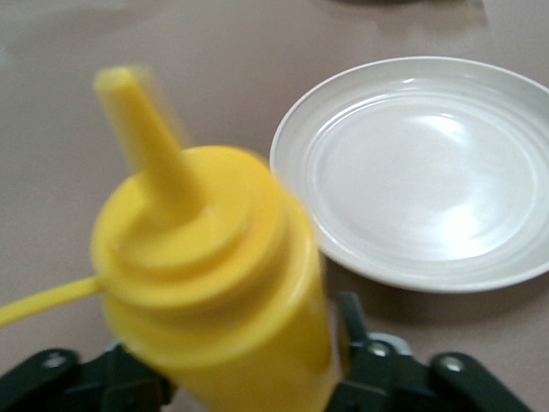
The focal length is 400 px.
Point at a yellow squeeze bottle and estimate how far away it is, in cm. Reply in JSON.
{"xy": [207, 263], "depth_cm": 6.5}
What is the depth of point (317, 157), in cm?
27.7
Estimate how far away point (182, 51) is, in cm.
42.7
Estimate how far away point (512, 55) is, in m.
0.342
